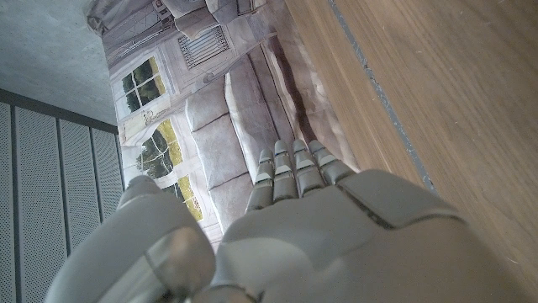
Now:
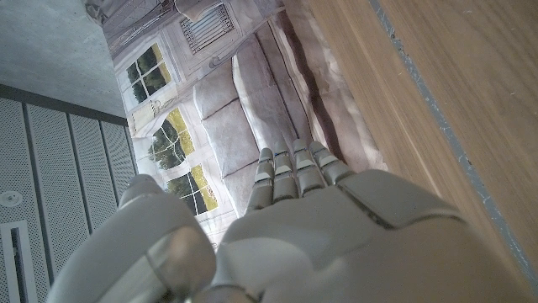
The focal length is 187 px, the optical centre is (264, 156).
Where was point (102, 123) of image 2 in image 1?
[93, 130]
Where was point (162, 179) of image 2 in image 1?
hidden
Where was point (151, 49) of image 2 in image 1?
[148, 62]
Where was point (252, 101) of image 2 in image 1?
[242, 117]
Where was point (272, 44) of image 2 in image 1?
[263, 65]
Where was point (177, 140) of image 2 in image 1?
[166, 151]
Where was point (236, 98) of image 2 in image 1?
[227, 113]
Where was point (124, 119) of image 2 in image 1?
[115, 127]
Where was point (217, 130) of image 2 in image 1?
[206, 143]
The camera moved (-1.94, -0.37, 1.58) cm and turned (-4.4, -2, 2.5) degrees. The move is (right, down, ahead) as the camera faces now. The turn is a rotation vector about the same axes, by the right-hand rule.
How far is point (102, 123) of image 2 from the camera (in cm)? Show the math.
Match in image 1: (93, 130)
Lens distortion: small
Corrected for the turn = (93, 130) rotated by (4.4, 2, -2.5) degrees = (101, 123)
Shift in x = 101 − 102 = -1 px, too small to triangulate
Estimated depth ≈ 142.9 cm
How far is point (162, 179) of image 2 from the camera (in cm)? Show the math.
Match in image 1: hidden, so can't triangulate
Estimated depth ≈ 71.3 cm
